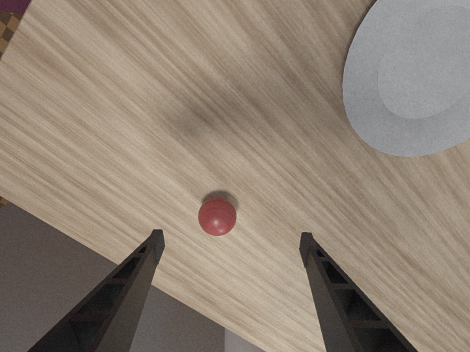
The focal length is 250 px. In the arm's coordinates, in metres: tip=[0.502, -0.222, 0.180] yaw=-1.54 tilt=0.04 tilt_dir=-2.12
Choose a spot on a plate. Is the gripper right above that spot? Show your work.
Plate: at (410, 76)
Going straight down, the gripper lands at: (231, 148)
Gap right in the image ≈ 0.164 m
Gap up in the image ≈ 0.073 m
Image right, in the arm's axes = (cos(yaw), sin(yaw)) = (cos(-1.54), sin(-1.54)) = (0.031, -1.000)
Image up, in the arm's axes = (-sin(yaw), cos(yaw)) = (1.000, 0.031)
Move = gap right × image right + gap up × image up = 0.164 × (0.031, -1.000) + 0.073 × (1.000, 0.031) = (0.078, -0.162) m
New position = tip + move = (0.502, -0.222) + (0.078, -0.162) = (0.580, -0.384) m
Length of the move = √(0.078² + (-0.162)²) = 0.180 m
Lined up (within 0.02 m)? 0.180 ≥ 0.02, so no
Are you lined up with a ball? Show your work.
Ball: at (217, 216)
Going straight down, the gripper lands at: (231, 148)
Gap right in the image ≈ -0.014 m
Gap up in the image ≈ -0.061 m
Image right, in the arm's axes = (cos(yaw), sin(yaw)) = (cos(-1.54), sin(-1.54)) = (0.031, -1.000)
Image up, in the arm's axes = (-sin(yaw), cos(yaw)) = (1.000, 0.031)
Move = gap right × image right + gap up × image up = -0.014 × (0.031, -1.000) + (-0.061) × (1.000, 0.031) = (-0.061, 0.012) m
New position = tip + move = (0.502, -0.222) + (-0.061, 0.012) = (0.441, -0.210) m
Length of the move = √((-0.061)² + 0.012²) = 0.062 m
Lined up (within 0.02 m)? 0.062 ≥ 0.02, so no
